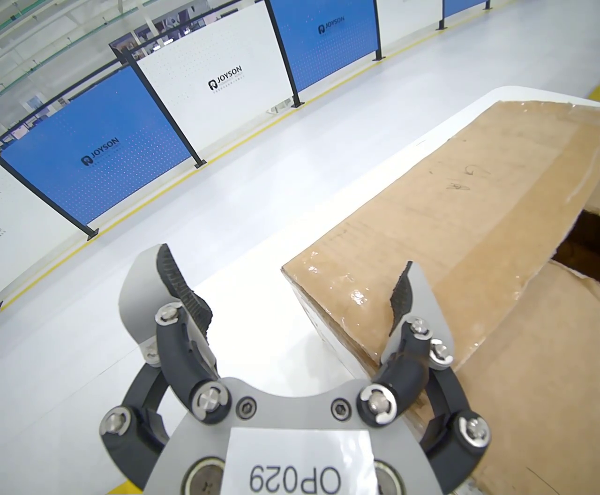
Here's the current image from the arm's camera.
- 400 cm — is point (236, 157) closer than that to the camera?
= yes
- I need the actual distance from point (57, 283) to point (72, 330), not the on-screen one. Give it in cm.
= 80.1
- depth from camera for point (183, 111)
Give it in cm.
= 222.4
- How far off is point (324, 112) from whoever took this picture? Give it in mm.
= 2385
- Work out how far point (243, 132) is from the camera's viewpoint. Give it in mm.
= 2626
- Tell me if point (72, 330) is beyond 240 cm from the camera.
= no
